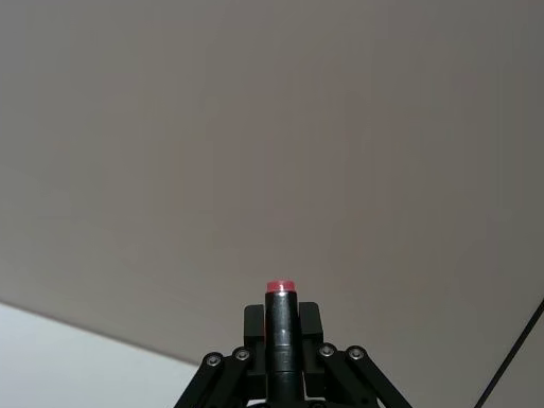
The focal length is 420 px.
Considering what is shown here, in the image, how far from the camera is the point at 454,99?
0.197 m

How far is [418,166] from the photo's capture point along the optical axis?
0.727 ft

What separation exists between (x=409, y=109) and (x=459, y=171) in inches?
1.67

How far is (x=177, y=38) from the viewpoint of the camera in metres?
0.225

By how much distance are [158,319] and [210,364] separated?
9.39 inches

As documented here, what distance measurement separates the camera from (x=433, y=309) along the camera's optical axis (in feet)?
0.887

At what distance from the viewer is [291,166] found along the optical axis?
246 millimetres

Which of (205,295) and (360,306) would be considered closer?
(360,306)

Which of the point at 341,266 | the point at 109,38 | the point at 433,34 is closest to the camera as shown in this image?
the point at 433,34

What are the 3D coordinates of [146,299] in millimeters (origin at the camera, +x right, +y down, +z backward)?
(-107, 81, -358)

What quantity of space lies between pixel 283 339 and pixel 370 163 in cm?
11.5

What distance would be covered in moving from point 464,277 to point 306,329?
138 millimetres

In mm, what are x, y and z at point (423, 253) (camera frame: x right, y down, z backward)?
(91, 30, -250)

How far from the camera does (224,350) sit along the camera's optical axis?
0.363 meters

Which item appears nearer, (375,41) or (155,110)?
(375,41)

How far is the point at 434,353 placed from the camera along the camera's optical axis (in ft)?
0.952

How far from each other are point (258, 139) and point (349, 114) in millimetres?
56

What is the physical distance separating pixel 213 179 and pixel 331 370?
15.6cm

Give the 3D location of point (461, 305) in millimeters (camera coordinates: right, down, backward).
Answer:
(119, 64, -262)

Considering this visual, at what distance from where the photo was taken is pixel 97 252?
34.5cm

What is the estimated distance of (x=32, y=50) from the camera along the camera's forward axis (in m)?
0.259

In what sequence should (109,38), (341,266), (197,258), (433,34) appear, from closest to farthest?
(433,34) → (109,38) → (341,266) → (197,258)

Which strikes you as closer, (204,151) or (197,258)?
(204,151)
